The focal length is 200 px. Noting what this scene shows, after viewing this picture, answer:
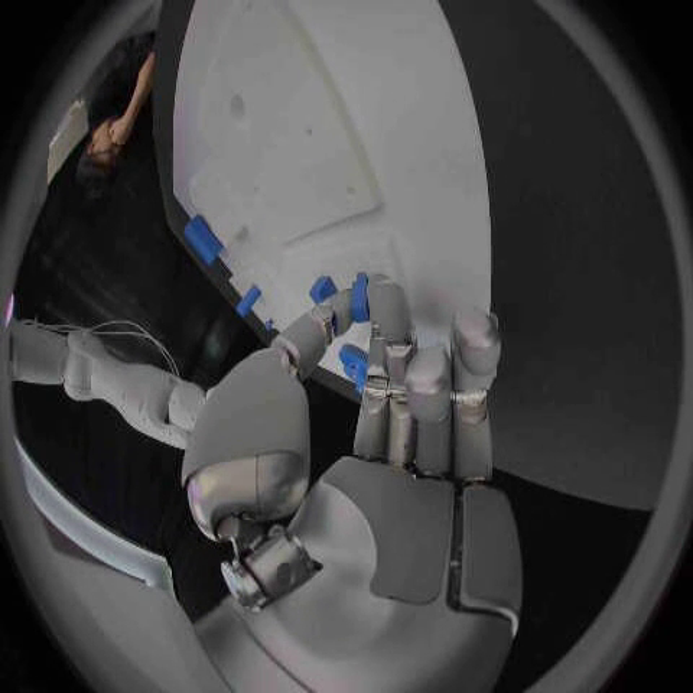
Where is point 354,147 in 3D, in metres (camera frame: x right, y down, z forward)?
(0.002, -0.072, 0.071)

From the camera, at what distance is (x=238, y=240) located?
20.7 centimetres

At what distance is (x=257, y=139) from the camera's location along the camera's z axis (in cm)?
8.5

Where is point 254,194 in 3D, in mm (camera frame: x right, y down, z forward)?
(-74, -97, 126)

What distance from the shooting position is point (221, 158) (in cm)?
11.0

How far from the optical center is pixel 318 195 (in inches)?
3.84

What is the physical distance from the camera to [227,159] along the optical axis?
4.30 inches

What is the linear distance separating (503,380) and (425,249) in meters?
0.120

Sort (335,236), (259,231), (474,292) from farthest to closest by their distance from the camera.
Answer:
(259,231) → (335,236) → (474,292)

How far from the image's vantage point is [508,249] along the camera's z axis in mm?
75

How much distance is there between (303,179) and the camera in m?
0.094

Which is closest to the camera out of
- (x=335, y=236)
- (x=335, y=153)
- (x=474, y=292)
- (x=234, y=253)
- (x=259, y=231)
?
(x=335, y=153)

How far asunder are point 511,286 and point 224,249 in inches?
13.96

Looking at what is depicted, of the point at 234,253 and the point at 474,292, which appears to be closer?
the point at 474,292

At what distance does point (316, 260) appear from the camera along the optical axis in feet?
0.472

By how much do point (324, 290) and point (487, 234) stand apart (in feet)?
0.360

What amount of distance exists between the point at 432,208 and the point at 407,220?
1.5 centimetres

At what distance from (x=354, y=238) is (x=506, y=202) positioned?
8.8 centimetres

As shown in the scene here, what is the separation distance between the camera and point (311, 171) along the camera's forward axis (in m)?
0.088

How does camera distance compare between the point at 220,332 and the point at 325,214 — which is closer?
the point at 325,214

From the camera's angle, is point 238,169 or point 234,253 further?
point 234,253

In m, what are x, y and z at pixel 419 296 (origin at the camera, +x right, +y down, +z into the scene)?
(0.046, -0.027, 0.122)

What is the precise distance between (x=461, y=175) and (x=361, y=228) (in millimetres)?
62
